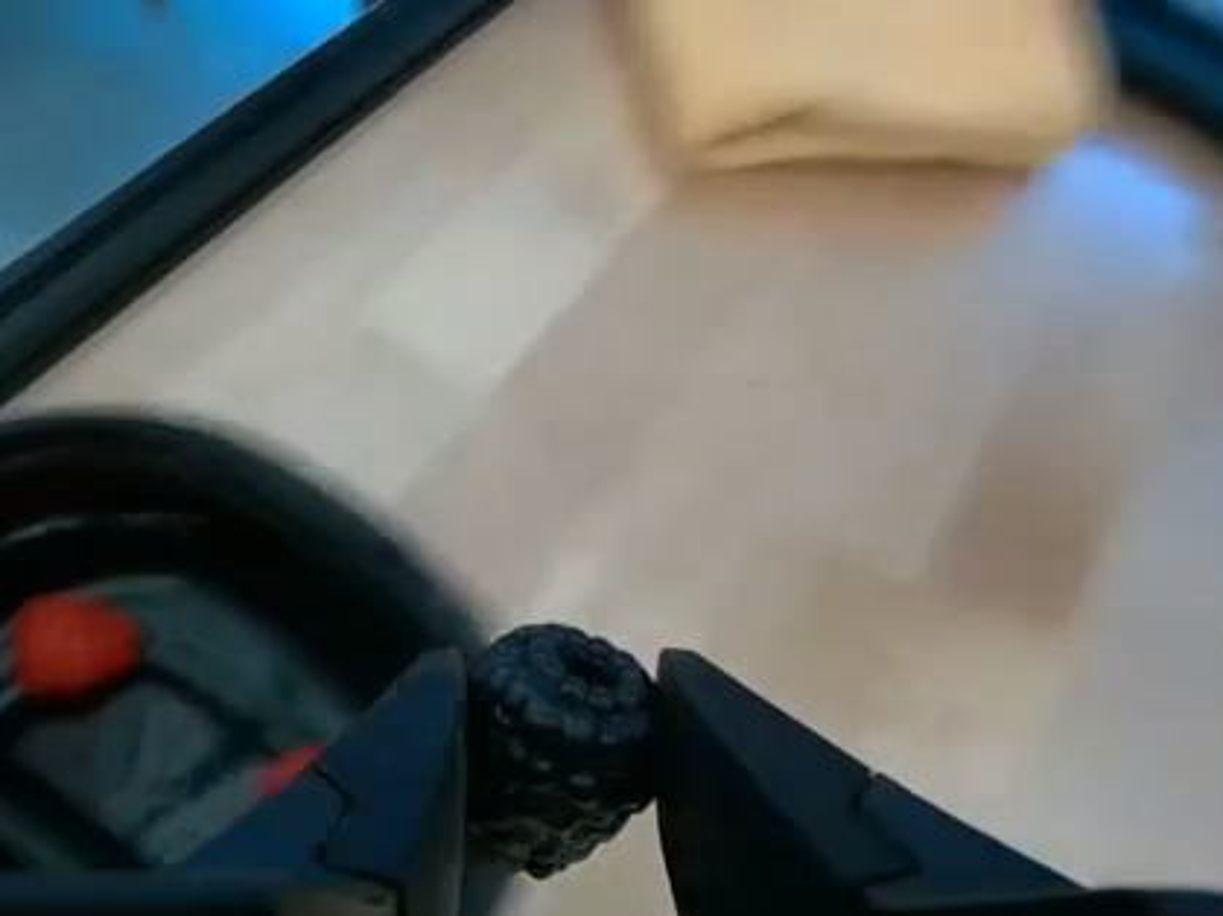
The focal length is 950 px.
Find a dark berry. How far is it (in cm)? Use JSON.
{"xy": [556, 742], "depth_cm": 9.5}
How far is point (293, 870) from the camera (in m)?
0.060
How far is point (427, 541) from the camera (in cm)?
26.9
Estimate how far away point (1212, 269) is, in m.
0.417
